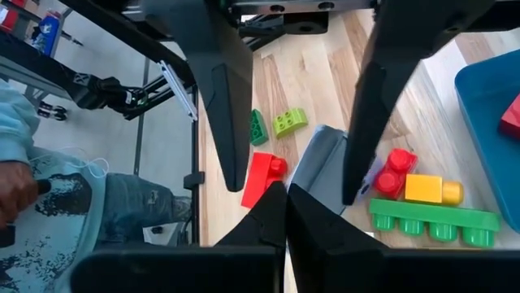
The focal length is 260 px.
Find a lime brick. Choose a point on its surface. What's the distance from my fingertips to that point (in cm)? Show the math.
Where the fingertips would meet: pixel (285, 192), depth: about 10.9 cm
Lime brick: pixel (288, 122), depth: about 45.6 cm
Forward = object depth - fingertip depth = 45.6 - 10.9 = 34.7 cm
Right of the fingertips: about 3.8 cm
Down from the fingertips: about -6.2 cm
Total distance = sqrt(forward^2 + right^2 + down^2) = sqrt(34.7^2 + 3.8^2 + (-6.2)^2) = 35.5 cm
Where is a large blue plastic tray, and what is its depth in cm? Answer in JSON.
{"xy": [488, 80], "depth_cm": 31.2}
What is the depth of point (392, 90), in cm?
8.9
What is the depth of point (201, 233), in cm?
51.6
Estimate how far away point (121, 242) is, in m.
0.705
